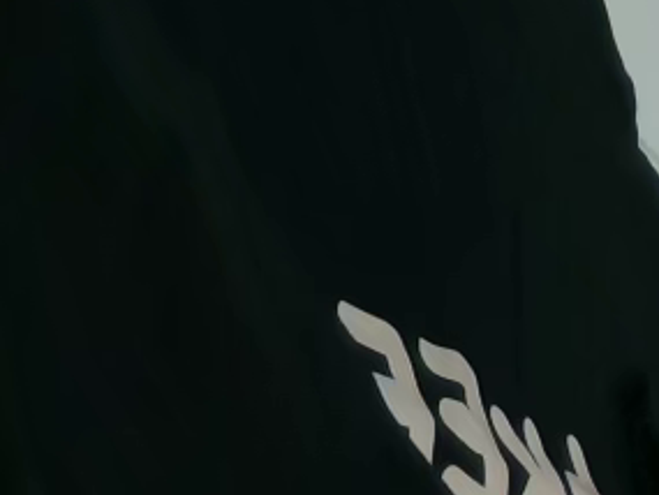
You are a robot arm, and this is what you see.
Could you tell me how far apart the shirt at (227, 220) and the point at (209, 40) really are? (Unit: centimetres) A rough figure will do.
7 cm.
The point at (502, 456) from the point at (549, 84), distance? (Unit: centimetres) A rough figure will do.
23 cm.
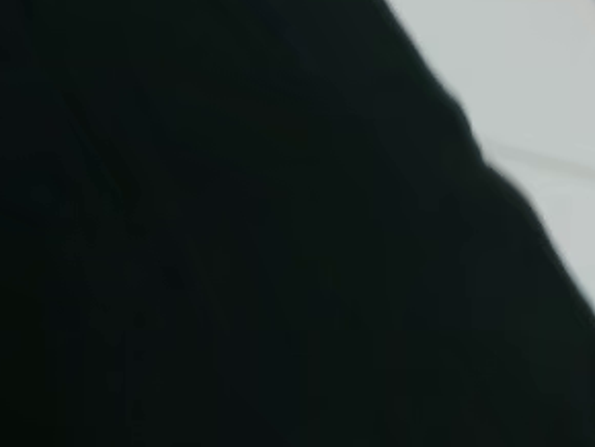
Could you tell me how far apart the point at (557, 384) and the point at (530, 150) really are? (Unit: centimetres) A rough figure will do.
21 cm.
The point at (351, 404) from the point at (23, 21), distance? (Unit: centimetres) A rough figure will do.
16 cm.
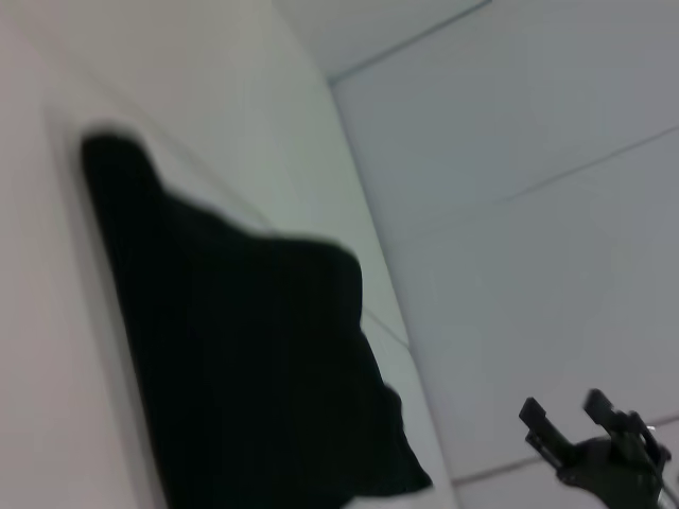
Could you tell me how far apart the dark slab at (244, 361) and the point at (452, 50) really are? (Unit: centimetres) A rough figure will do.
91 cm.
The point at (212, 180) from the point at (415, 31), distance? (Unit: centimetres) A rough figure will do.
81 cm.
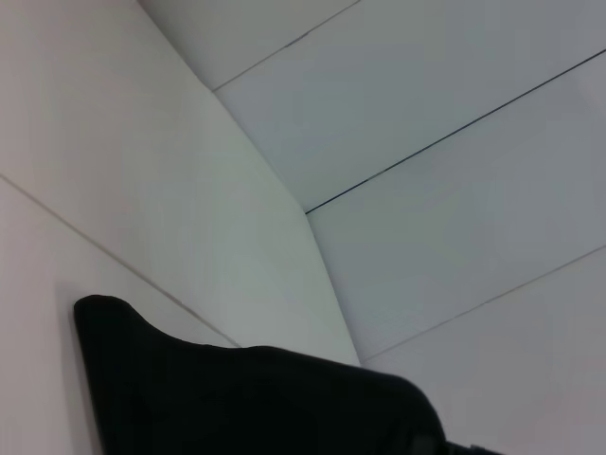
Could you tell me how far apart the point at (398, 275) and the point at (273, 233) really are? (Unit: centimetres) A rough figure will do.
32 cm.
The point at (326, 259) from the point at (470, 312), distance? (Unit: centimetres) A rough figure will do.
33 cm.
